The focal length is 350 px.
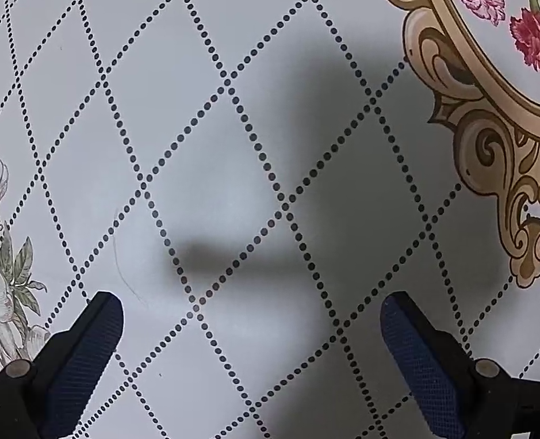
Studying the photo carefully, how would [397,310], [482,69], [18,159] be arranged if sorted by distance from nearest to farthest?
[397,310], [482,69], [18,159]

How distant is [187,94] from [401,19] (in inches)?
4.46

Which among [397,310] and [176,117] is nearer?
[397,310]

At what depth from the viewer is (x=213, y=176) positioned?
15.9cm

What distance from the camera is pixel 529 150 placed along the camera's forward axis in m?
0.146

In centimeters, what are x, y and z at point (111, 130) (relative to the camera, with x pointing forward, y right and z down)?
(16.1, -7.9, -4.4)

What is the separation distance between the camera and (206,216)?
0.160 m

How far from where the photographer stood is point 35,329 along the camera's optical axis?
0.569 feet

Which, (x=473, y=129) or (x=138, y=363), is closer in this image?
(x=473, y=129)

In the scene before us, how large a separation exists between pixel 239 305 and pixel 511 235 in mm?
142

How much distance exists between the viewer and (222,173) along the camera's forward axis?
0.158m

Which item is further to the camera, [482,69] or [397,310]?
[482,69]

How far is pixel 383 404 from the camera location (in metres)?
0.161

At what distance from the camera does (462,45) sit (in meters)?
0.145

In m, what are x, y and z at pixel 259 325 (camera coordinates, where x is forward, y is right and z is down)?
(0.162, -0.005, 0.050)

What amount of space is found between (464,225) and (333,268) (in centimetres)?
6.8

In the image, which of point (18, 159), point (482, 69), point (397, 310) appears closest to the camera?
point (397, 310)

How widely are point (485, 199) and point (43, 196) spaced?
9.13 inches

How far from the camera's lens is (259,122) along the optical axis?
0.155 m

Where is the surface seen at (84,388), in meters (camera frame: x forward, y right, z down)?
(0.076, -0.047, 0.045)

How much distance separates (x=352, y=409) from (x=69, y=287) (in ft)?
0.541

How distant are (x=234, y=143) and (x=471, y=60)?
129mm

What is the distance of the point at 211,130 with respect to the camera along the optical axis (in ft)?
0.516
